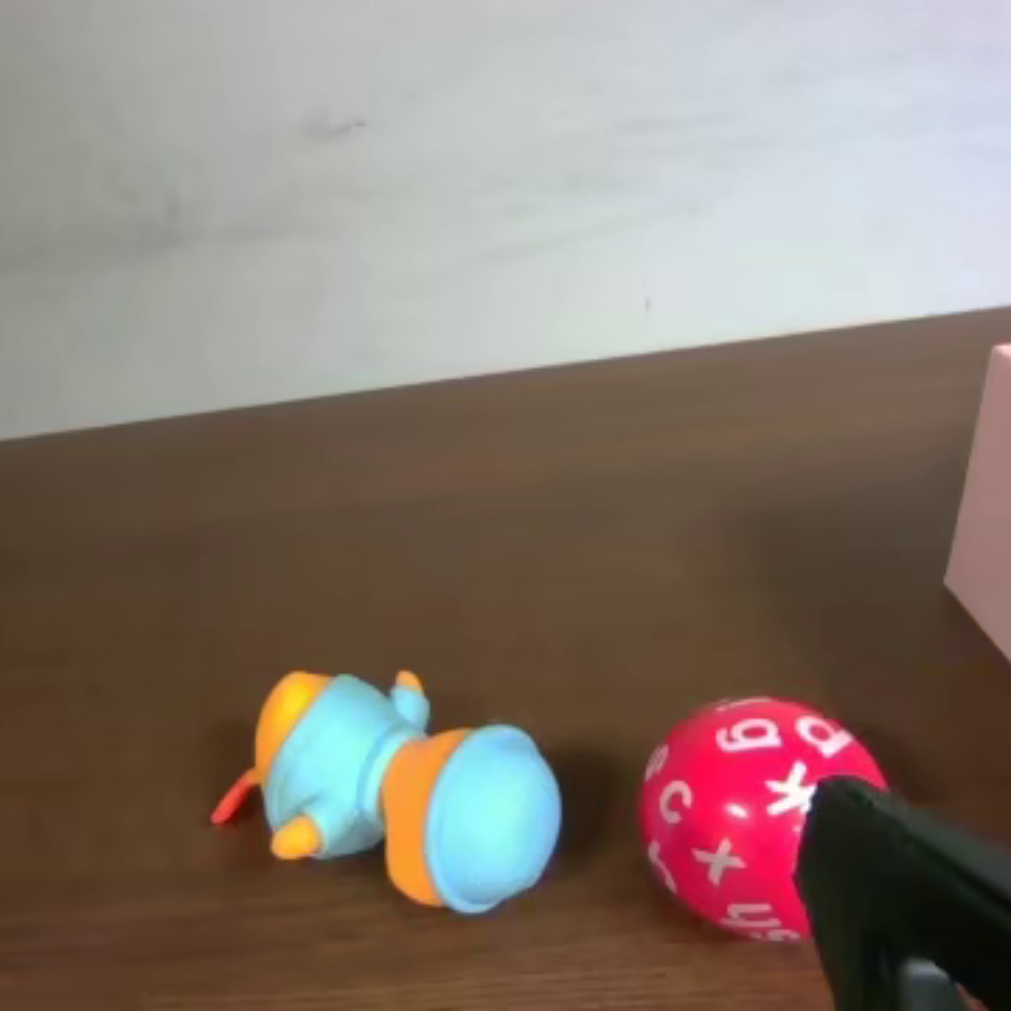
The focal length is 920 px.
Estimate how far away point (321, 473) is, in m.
0.528
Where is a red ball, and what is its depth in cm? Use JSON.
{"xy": [739, 768], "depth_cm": 23.7}
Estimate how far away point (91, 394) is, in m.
0.631
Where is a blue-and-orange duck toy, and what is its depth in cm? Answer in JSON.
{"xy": [363, 782], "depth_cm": 28.1}
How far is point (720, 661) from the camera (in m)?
0.346
